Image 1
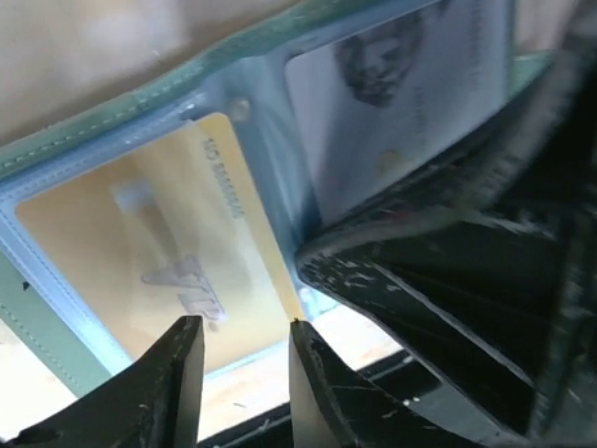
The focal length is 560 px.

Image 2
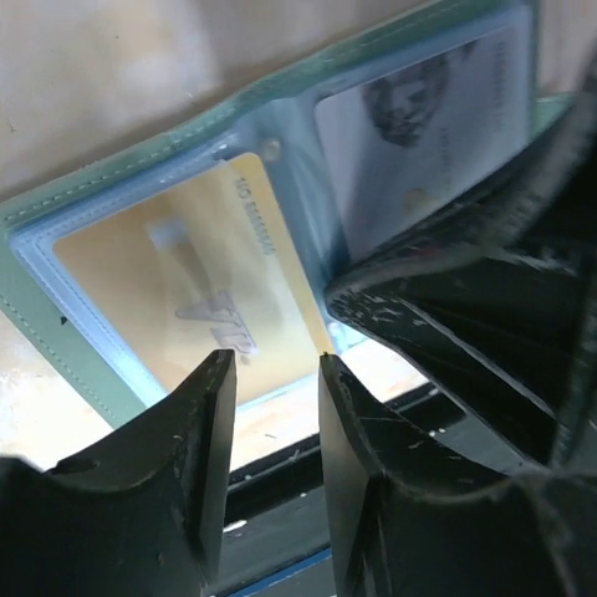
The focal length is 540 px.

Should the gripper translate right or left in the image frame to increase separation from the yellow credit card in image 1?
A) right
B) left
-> A
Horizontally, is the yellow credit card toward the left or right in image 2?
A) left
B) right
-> A
